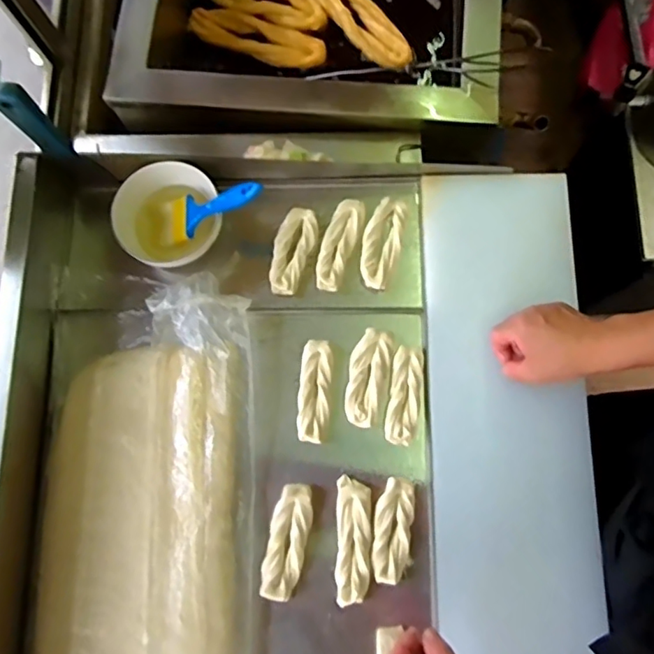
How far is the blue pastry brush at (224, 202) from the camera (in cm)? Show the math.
Edge pixels: (165, 242), (260, 183)
Physical size across the line of sight ≈ 13.7 cm
Apparent size = √((260 − 165)² + (242 − 183)²) = 112 px
Focal length ≈ 550 px
Distance = focal length × physical size ÷ apparent size = 550 × 13.7 ÷ 112 = 67.3 cm
